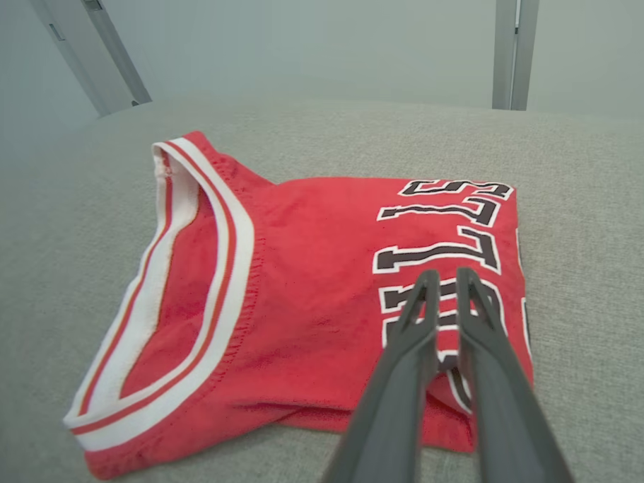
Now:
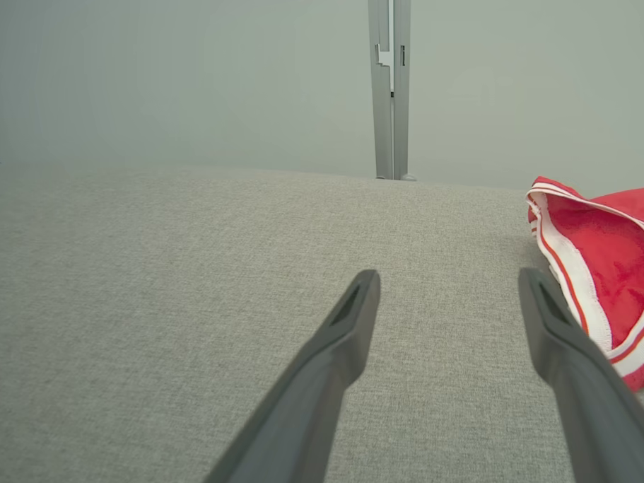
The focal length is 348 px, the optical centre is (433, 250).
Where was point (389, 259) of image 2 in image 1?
[538, 194]
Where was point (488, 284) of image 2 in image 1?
out of view
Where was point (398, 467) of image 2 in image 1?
[576, 429]
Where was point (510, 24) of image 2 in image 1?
out of view
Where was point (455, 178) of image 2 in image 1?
[582, 115]
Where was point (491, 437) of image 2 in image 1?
out of view
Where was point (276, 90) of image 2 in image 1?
[392, 21]
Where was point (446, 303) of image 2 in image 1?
[616, 247]
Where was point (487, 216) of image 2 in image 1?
out of view
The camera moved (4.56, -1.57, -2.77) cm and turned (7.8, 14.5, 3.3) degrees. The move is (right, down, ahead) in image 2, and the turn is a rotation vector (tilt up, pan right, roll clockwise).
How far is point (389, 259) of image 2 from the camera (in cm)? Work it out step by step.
Same point in image 1: (538, 194)
Lens distortion: small
Without the rotation = (538, 194) rotated by (-7.8, -14.5, -3.3) degrees = (444, 240)
Parallax in x = 444 - 389 = 55 px
Pixels from centre = 444 - 433 = 11 px
Depth = (focal length * move right - pixels from centre * move ahead) / parallax = (348 * 4.56 - 11 * (-2.77)) / 55 = (1586.88 - (-30.47)) / 55 = 1617.35 / 55 = 29.4 cm
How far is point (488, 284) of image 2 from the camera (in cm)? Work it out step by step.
Same point in image 1: out of view, so can't triangulate
Depth ≈ 27.5 cm
